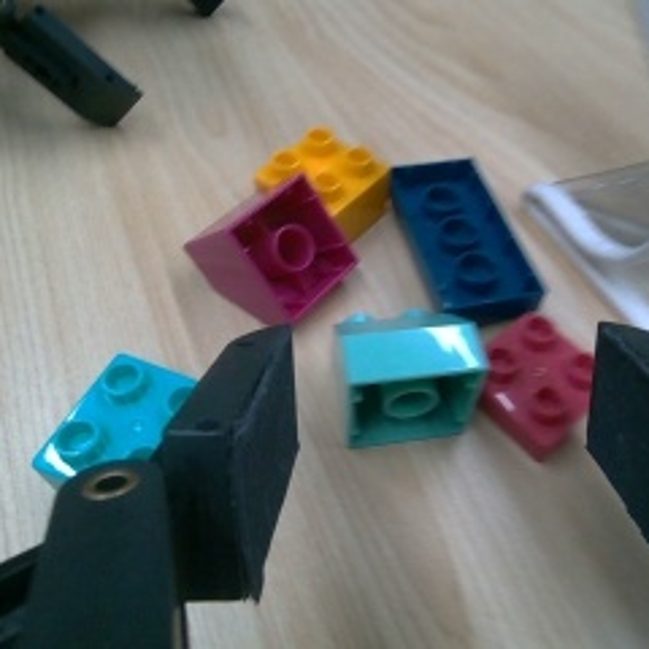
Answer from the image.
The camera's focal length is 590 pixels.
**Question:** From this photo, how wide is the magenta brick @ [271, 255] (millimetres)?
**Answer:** 37 mm

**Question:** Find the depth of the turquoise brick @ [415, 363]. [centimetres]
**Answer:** 13.1 cm

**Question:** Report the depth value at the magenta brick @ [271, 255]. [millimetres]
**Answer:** 161 mm

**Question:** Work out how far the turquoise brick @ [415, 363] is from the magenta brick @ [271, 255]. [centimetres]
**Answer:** 5.6 cm

